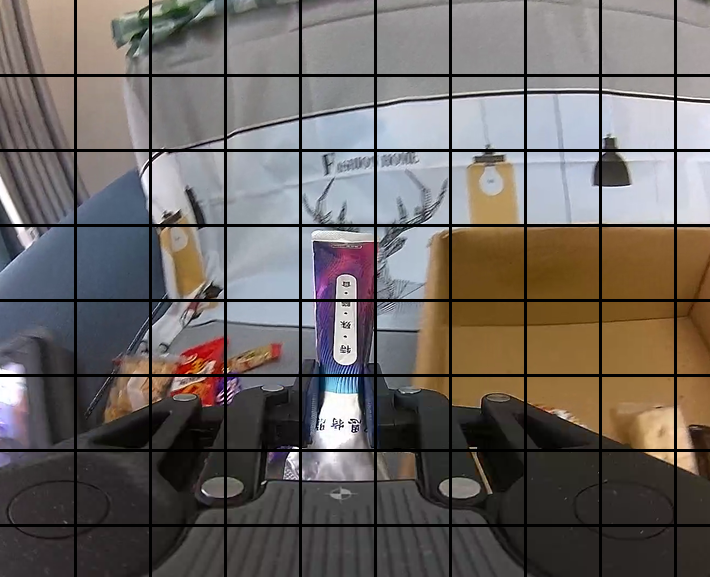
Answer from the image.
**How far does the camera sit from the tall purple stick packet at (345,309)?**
12.8 centimeters

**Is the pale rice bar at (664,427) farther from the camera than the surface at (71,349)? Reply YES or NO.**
NO

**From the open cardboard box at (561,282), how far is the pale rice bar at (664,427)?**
15.5 centimeters

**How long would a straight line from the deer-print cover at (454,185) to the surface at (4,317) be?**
53.2 centimeters

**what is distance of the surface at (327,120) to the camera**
49.6 centimeters

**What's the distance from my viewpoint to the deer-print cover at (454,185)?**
48.6 centimeters

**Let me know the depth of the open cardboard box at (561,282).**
31.6 centimeters

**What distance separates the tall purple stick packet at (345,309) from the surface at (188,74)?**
53.4 centimeters

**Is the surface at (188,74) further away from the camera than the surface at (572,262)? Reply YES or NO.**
YES

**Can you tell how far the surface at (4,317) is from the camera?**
27.7 centimeters

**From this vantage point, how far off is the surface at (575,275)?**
30.9 centimeters

